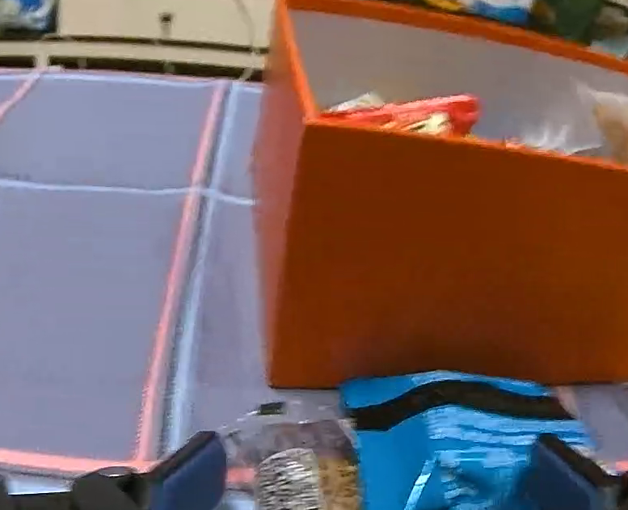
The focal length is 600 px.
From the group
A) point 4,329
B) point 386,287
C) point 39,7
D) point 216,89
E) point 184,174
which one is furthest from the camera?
point 39,7

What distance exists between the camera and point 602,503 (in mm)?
94

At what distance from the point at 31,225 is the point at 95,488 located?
8.35 inches

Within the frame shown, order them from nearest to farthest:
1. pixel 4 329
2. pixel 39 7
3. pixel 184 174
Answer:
pixel 4 329 → pixel 184 174 → pixel 39 7

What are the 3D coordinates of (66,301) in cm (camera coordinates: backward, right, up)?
(-23.4, -10.2, -1.7)

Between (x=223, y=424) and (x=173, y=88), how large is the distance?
295 millimetres

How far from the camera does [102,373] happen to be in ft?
0.68

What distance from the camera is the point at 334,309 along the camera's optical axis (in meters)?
0.20

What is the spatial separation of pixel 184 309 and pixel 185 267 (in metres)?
0.03

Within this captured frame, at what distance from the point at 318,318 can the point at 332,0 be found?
18.1 centimetres

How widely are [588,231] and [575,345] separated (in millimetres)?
57

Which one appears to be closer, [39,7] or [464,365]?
[464,365]

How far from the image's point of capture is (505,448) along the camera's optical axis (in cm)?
16.2

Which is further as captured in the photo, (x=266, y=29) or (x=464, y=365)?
(x=266, y=29)

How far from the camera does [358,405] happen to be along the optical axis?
19.5cm

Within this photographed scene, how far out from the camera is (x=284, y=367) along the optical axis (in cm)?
21.0

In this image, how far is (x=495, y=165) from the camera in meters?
0.17

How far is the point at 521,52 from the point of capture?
313 mm

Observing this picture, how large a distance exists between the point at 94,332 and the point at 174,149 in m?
0.16

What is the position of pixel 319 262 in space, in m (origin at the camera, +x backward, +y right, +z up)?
(-0.184, 0.002, -0.002)

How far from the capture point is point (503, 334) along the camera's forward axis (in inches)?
8.26

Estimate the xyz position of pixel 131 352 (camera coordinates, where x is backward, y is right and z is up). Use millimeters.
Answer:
(-217, -69, -35)

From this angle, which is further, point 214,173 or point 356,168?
point 214,173
